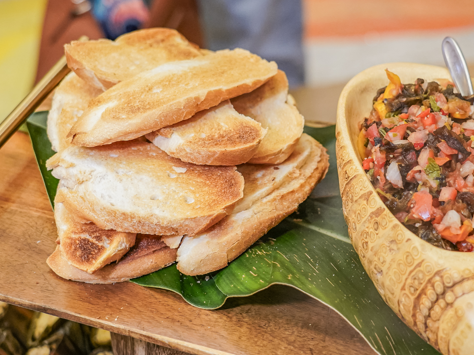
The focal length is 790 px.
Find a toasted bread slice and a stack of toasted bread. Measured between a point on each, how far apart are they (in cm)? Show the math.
Toasted bread slice: at (169, 95), depth ≈ 45.5 cm
Stack of toasted bread: at (170, 156), depth ≈ 46.6 cm
Difference in the image plane ≈ 3.5 cm
Depth difference = 46.6 − 45.5 = 1.1 cm
Total distance = √(difference in the image plane² + depth difference²) = √(3.5² + 1.1²) = 3.7 cm
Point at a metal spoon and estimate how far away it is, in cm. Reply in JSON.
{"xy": [464, 78], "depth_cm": 47.8}
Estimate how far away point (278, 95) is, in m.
0.508
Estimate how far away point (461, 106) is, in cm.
45.2
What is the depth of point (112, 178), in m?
0.446
